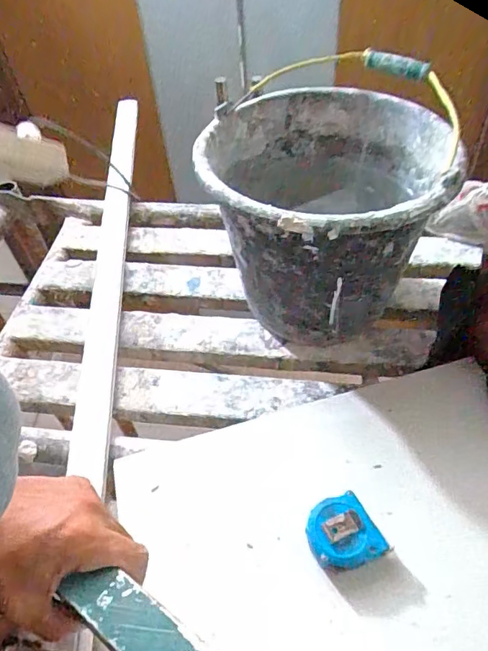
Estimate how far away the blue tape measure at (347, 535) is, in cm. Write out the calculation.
Edge pixels: (320, 501), (363, 565)
Physical span ≈ 7.1 cm
Span in pixels = √((363 − 320)² + (565 − 501)²) = 77 px
Focal length ≈ 490 px
Depth = focal length × physical span / span in pixels = 490 × 7.1 / 77 = 45.2 cm
